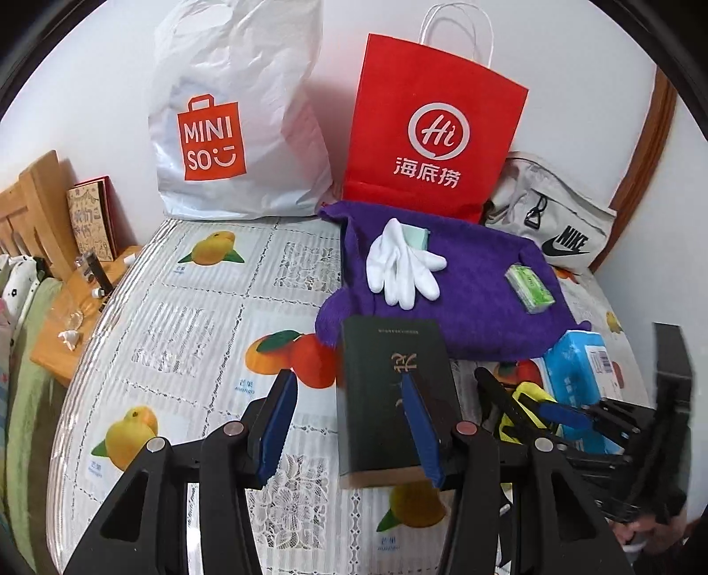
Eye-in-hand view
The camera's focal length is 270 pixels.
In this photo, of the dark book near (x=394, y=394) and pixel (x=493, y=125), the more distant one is pixel (x=493, y=125).
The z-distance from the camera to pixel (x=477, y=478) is 5 centimetres.
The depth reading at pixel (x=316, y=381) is 22 centimetres.
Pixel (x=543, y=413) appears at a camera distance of 19 centimetres.
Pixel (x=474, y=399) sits 24 centimetres from the camera.
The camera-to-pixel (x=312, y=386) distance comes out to 22 centimetres.
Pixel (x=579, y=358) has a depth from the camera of 22 centimetres.
